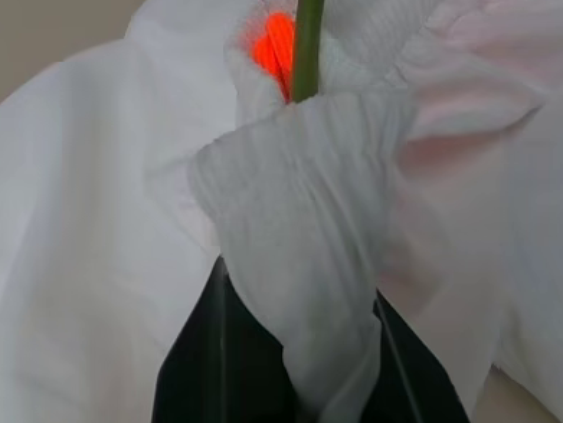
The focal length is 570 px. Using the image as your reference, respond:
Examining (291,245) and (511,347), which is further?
(511,347)

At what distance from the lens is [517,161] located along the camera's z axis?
0.160 m

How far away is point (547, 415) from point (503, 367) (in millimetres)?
15

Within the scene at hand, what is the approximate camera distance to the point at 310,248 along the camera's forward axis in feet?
0.205

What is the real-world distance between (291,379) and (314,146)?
26mm

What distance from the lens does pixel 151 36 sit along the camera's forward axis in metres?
0.196

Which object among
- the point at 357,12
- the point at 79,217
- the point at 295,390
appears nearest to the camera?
the point at 295,390

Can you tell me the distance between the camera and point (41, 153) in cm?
18.3

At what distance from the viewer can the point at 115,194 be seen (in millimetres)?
176

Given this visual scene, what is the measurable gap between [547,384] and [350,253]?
0.101 metres

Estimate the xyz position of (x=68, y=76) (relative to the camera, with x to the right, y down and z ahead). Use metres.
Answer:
(-0.076, -0.048, 0.197)

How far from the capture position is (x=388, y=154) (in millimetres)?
67

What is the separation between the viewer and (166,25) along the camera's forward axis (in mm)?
195

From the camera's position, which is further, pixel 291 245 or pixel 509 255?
pixel 509 255

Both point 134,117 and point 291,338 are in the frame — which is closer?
point 291,338

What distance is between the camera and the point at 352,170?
0.064 m

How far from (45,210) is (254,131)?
0.432 feet

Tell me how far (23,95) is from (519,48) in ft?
0.521

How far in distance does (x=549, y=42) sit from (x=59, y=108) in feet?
0.491

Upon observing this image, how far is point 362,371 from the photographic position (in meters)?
0.062

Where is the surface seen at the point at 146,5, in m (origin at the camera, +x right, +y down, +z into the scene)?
(-0.049, -0.075, 0.202)

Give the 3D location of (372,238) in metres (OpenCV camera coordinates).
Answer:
(0.010, 0.003, 0.065)

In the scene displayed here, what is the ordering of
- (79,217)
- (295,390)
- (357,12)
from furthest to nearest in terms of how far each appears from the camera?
(79,217)
(357,12)
(295,390)
